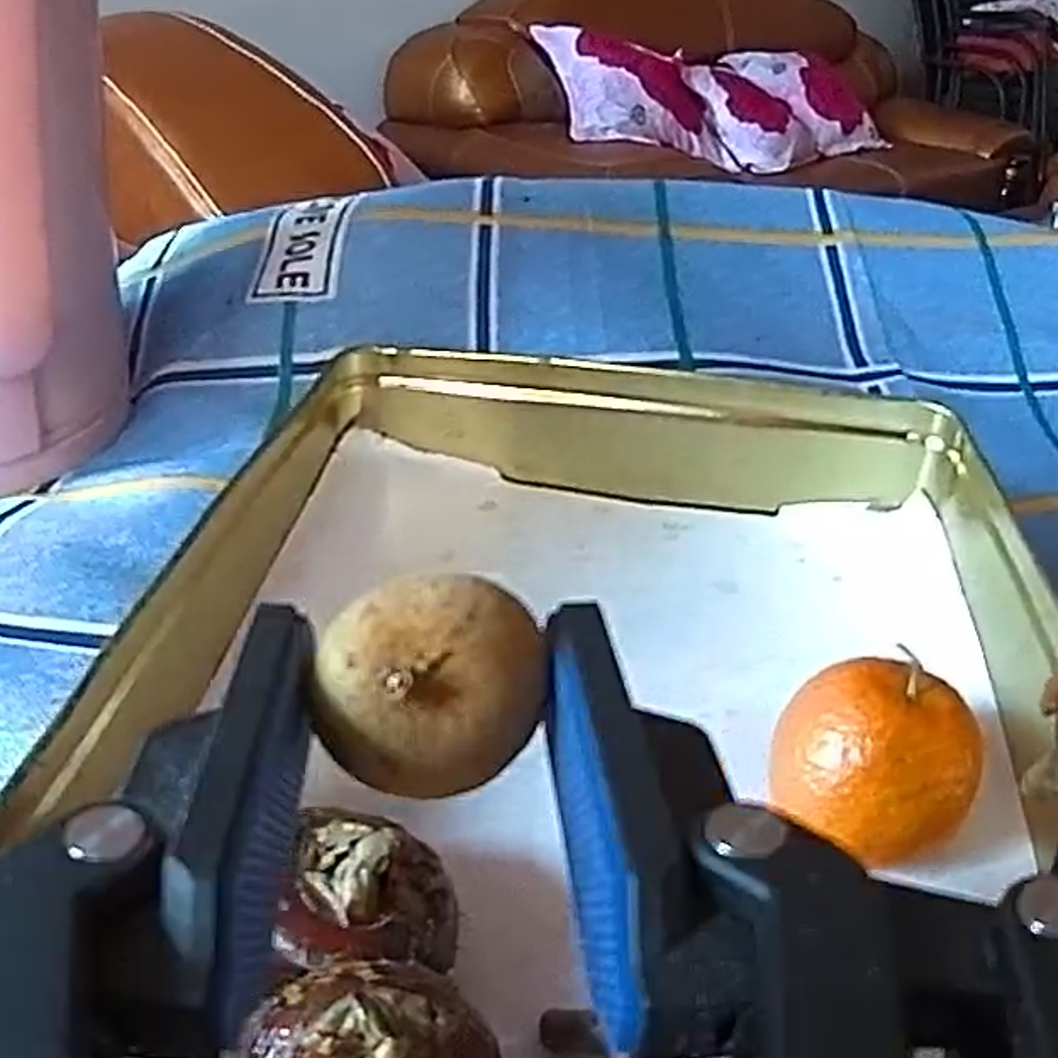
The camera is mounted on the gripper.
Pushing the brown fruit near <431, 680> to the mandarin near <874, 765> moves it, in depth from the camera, farther
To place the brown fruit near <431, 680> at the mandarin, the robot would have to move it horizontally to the right in the image.
